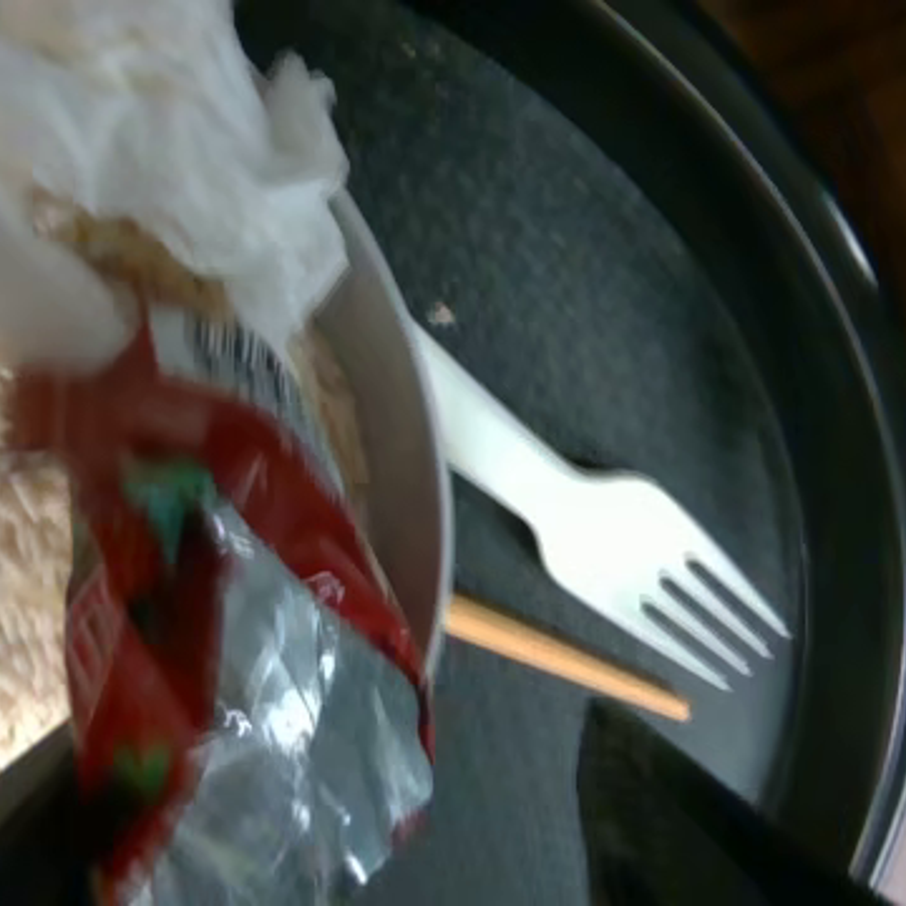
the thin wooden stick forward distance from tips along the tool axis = 5.1 cm
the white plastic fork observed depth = 15.2 cm
